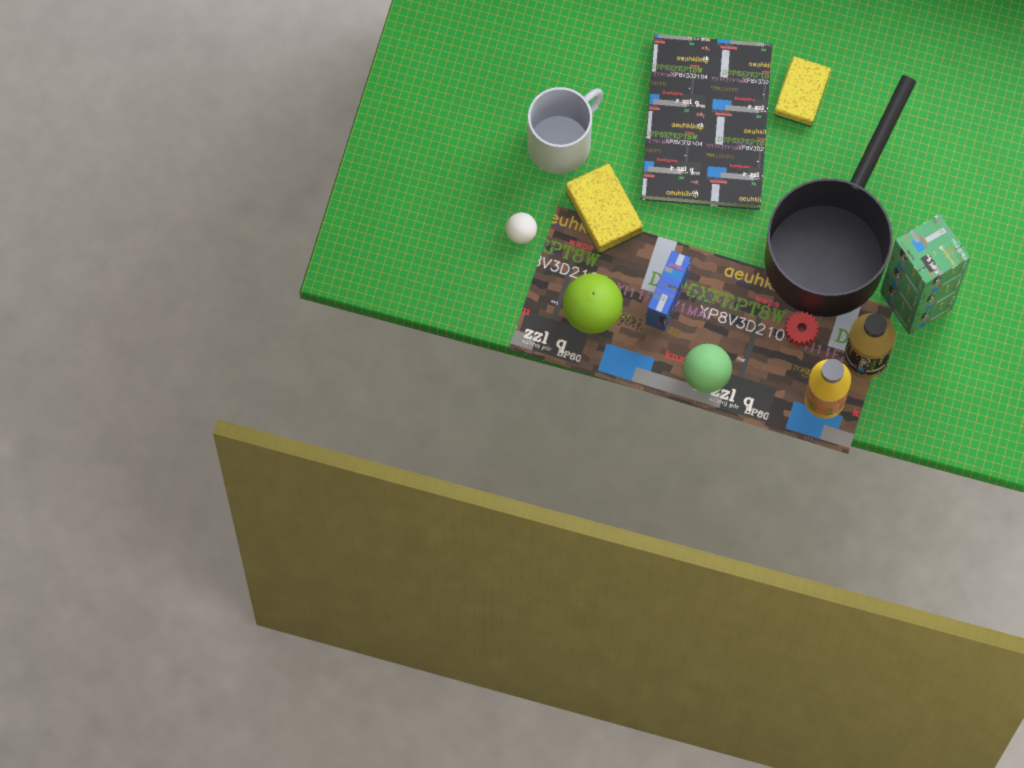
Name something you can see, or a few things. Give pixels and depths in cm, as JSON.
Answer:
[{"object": "sponge", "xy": [802, 91], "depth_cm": 534.5}, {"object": "book", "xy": [706, 122], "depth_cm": 533.5}]

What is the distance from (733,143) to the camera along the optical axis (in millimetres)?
5325

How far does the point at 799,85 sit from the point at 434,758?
1.19 meters

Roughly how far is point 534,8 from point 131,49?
971 mm

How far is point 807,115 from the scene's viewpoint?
5334 mm

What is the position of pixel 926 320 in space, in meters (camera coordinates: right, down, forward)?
(0.566, -0.087, 5.242)

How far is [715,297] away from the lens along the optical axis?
17.306 feet

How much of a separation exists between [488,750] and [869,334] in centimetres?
104.4

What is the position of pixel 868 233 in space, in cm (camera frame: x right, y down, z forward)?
(49.3, -20.8, 530.1)

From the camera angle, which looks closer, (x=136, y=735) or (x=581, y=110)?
(x=581, y=110)

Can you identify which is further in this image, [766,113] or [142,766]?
[142,766]

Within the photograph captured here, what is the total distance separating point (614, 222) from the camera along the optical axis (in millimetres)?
5272

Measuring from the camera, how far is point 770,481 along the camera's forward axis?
592.0cm

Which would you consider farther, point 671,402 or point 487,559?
point 671,402

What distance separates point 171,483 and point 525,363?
0.58m

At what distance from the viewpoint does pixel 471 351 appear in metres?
5.98

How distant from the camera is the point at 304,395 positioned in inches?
234.59

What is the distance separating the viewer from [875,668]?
16.706ft
